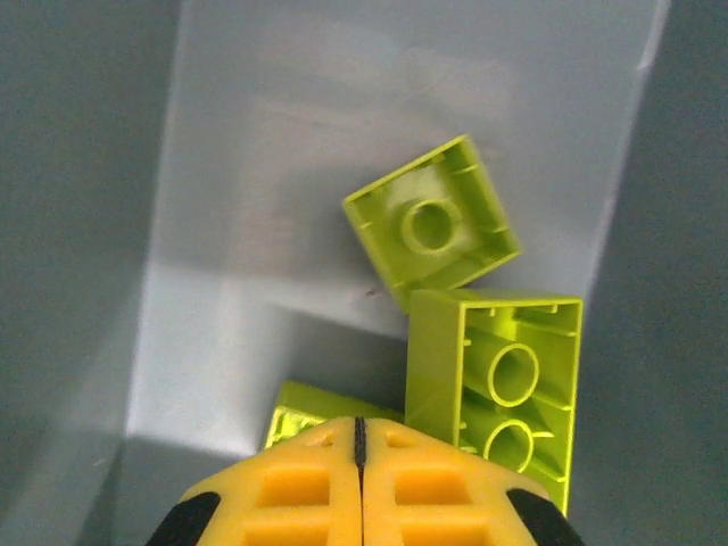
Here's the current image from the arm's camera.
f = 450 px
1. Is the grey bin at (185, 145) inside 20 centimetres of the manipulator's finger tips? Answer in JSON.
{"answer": true}
